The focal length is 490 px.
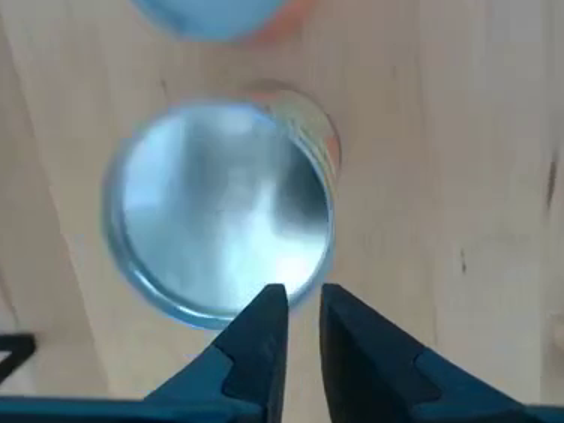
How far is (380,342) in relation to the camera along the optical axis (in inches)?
2.99

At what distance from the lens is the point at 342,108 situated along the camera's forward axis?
22.1 centimetres

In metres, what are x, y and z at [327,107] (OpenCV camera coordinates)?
(0.020, -0.047, 0.222)

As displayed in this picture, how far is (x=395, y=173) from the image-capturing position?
227 millimetres

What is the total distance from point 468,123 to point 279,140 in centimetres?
11.7

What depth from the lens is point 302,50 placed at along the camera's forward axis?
0.22m

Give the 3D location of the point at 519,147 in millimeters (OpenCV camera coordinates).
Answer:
(103, -28, 217)

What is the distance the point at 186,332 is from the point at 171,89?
13.1 centimetres

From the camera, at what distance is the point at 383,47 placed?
0.21m

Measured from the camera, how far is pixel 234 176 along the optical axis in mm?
137

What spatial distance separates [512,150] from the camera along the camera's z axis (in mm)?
217

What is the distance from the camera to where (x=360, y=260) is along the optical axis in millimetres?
242

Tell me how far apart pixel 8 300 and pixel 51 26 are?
0.521ft

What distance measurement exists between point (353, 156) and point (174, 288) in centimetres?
11.6

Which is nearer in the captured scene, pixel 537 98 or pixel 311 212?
pixel 311 212

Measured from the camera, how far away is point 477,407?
0.06 m

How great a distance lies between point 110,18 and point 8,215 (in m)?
0.12

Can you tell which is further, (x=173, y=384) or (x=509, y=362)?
(x=509, y=362)

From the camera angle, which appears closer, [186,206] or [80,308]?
[186,206]

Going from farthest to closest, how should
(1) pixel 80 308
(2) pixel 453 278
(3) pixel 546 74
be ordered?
(1) pixel 80 308, (2) pixel 453 278, (3) pixel 546 74

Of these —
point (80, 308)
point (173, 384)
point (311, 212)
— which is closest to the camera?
point (173, 384)

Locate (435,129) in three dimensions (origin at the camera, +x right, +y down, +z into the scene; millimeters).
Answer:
(67, -36, 219)

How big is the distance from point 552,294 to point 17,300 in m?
0.29
